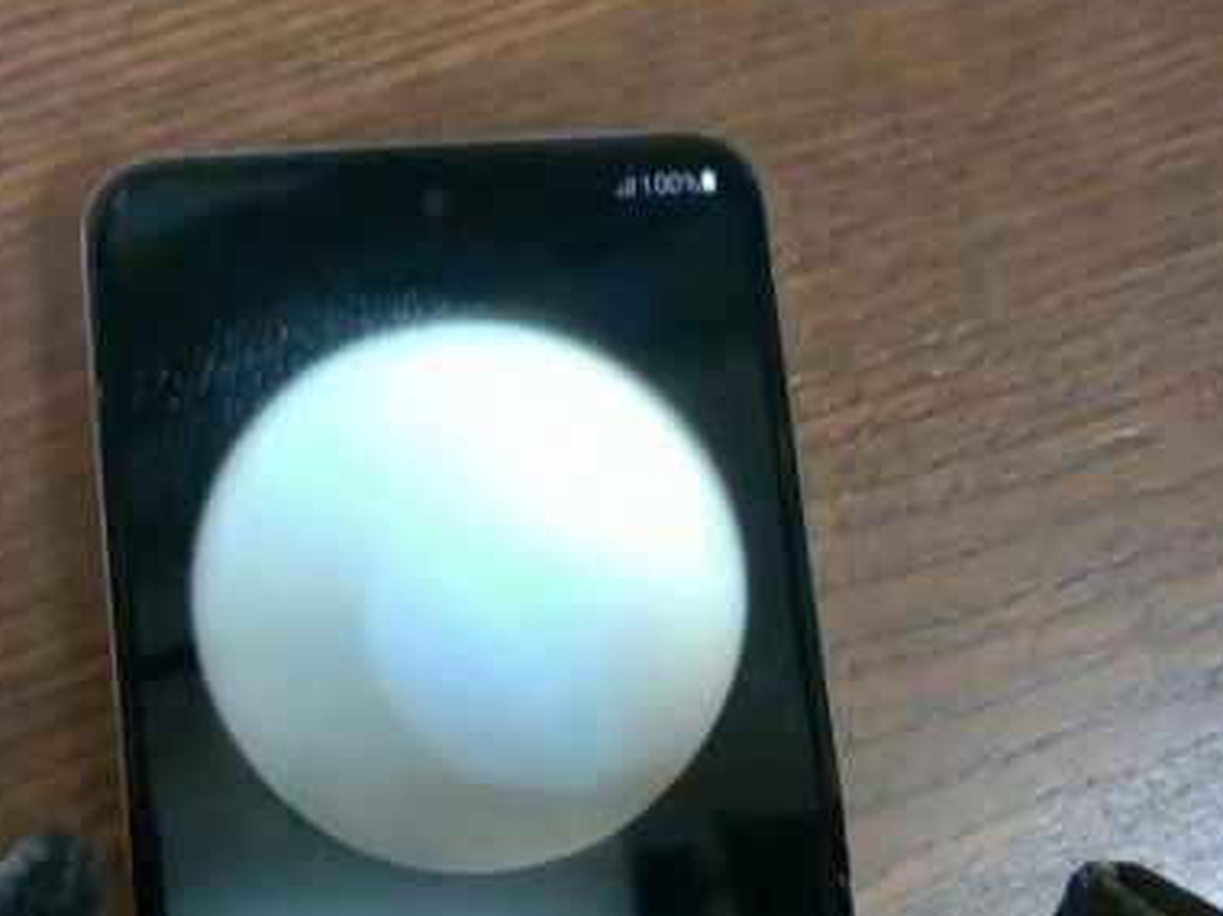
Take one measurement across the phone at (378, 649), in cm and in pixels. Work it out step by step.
Actual size ≈ 7.2 cm
Edges: (118, 673), (813, 611)
Apparent size = sqrt((813 - 118)^2 + (673 - 611)^2) = 698 px
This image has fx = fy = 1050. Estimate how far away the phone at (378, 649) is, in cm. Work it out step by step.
Depth = focal length * actual size / apparent size = 1050 * 7.2 / 698 = 10.8 cm
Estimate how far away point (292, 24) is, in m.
0.121
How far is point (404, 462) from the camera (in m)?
0.110
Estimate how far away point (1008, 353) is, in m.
0.129
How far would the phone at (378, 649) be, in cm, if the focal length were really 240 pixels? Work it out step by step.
Depth = focal length * actual size / apparent size = 240 * 7.2 / 698 = 2.5 cm
